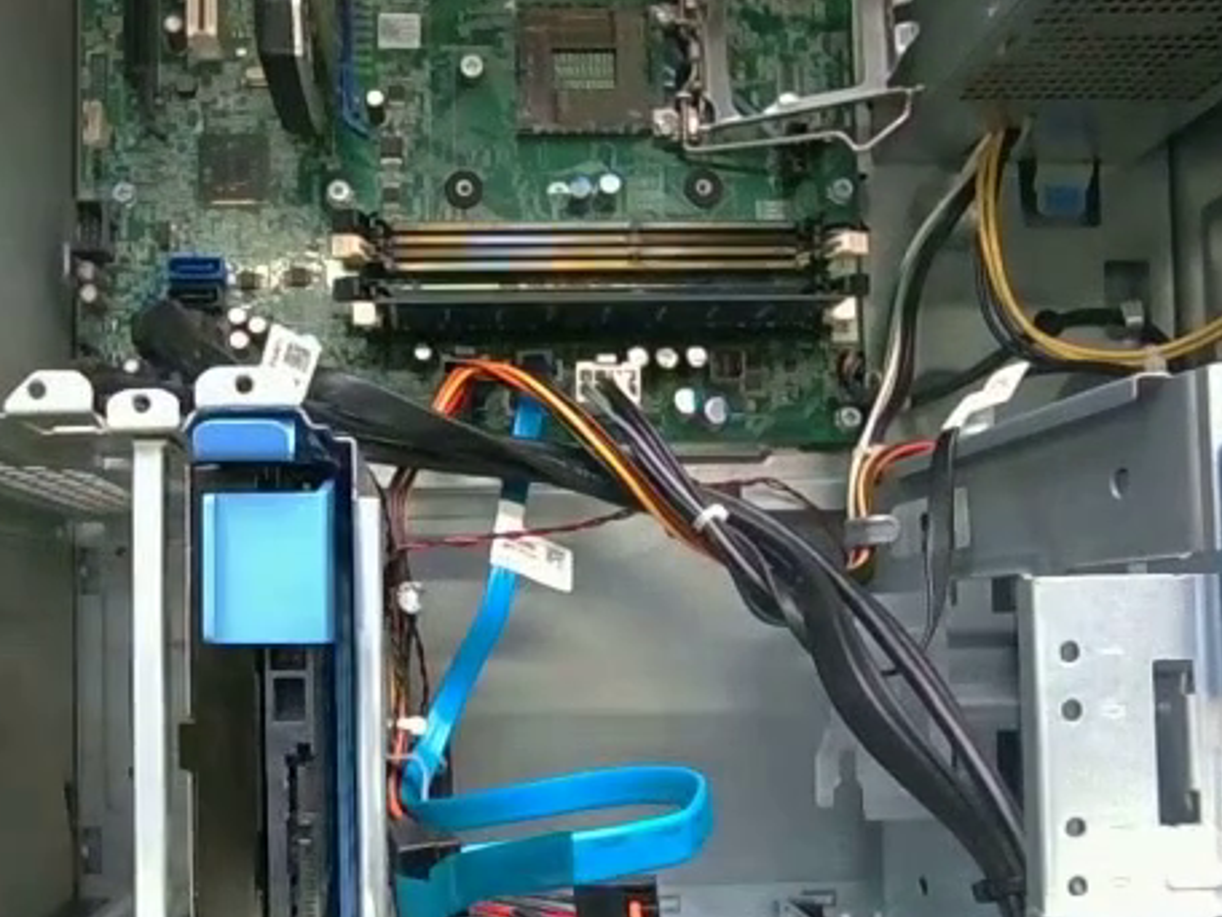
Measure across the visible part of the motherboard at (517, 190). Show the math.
Actual span ≈ 24.2 cm
Opposite edges: (79, 190), (858, 190)
Span in the image = 858 - 79 = 779 px
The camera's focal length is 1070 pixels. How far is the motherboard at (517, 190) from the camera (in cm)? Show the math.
Depth = focal length · actual span / span in the image = 1070 · 24.2 / 779 = 33.2 cm
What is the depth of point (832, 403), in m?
0.331
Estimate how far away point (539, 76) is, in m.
0.330
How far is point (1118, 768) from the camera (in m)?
0.181
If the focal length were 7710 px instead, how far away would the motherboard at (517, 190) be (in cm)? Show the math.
Depth = focal length · actual span / span in the image = 7710 · 24.2 / 779 = 239.5 cm
